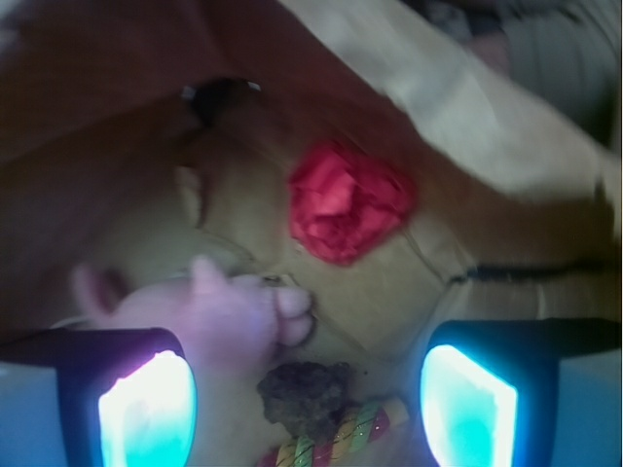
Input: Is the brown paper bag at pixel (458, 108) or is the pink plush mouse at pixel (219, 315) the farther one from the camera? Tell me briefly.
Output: That's the pink plush mouse.
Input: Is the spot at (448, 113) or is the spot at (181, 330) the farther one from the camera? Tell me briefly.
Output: That's the spot at (181, 330).
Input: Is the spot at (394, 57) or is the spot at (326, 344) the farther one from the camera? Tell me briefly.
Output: That's the spot at (326, 344).
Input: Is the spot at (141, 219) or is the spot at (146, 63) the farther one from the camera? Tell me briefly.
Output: That's the spot at (141, 219).
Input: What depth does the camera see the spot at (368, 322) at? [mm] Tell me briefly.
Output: 163 mm from the camera.
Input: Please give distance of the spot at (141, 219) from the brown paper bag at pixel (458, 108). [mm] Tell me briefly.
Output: It's about 137 mm.
